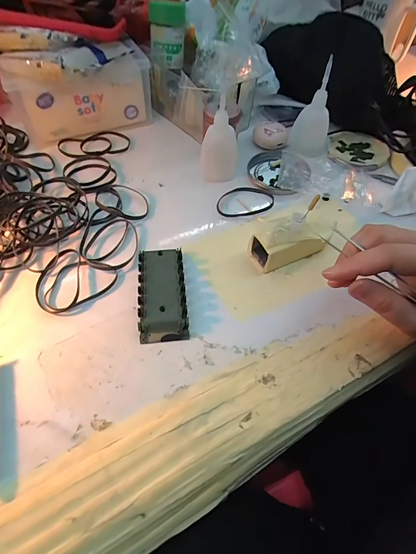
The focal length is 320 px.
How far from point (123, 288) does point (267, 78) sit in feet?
1.211

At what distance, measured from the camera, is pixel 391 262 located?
21.6 centimetres

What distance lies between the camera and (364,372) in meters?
0.267

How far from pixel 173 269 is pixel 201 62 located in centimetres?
29.6

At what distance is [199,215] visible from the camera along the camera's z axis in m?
0.374

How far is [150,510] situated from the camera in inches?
8.15

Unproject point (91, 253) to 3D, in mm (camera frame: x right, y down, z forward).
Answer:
(-123, -24, 336)

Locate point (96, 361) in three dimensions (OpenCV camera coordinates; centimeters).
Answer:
(-9.4, 7.1, 26.8)

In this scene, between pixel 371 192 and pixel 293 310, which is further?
pixel 371 192

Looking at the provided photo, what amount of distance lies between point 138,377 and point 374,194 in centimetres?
34.2

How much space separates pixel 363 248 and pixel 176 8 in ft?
1.326

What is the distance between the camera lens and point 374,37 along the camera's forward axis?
444 millimetres

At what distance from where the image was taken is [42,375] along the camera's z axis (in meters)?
0.260

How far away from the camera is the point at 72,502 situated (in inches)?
8.05

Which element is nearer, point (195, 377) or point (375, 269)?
point (375, 269)

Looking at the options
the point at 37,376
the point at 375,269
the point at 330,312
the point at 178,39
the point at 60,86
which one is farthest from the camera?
the point at 178,39

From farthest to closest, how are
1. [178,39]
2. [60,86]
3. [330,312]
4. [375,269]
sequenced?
[178,39] > [60,86] > [330,312] > [375,269]

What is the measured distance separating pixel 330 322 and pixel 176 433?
0.166 m

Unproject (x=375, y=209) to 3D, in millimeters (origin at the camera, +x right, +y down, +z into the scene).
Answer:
(200, -80, 383)

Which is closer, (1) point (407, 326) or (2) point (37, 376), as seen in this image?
(1) point (407, 326)

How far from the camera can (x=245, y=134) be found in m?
0.474

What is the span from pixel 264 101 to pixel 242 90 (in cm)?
7.8

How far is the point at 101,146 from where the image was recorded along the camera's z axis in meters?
0.444
